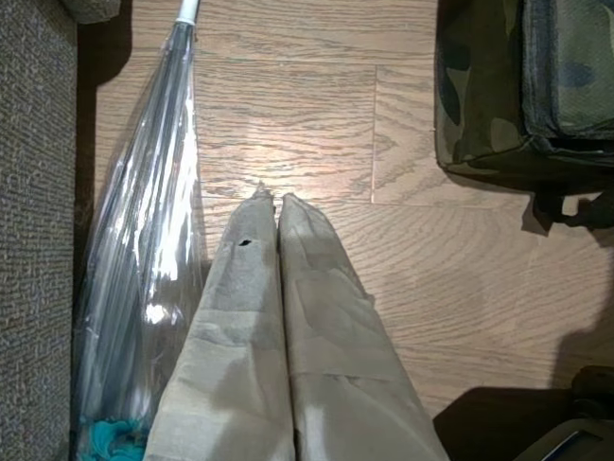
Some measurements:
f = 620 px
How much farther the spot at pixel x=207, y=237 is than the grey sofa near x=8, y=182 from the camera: 0.281 m.
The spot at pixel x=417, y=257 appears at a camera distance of 0.610 m.
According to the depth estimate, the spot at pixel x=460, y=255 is 0.615 m from the camera.
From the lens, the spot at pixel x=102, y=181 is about 0.568 m away.
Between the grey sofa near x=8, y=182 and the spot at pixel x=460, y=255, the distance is 0.435 m.
